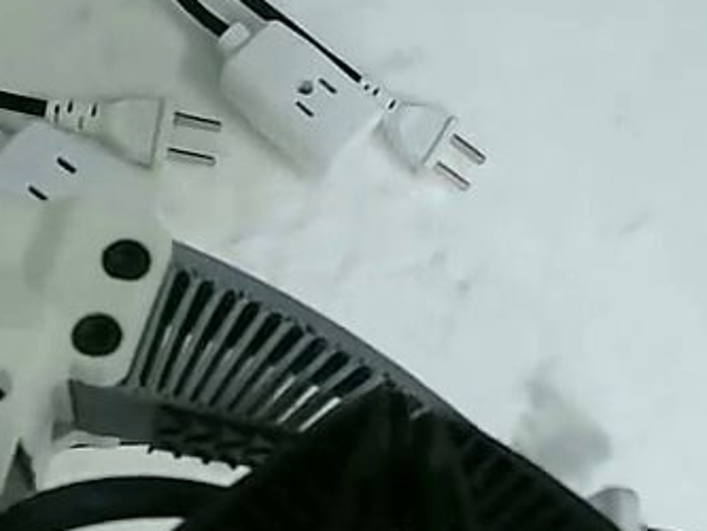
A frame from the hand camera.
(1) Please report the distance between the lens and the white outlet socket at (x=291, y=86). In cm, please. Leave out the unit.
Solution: 29.4
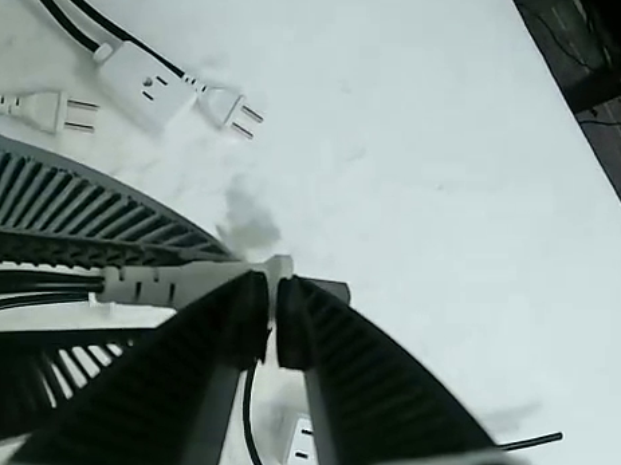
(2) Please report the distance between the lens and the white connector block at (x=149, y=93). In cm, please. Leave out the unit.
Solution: 33.3
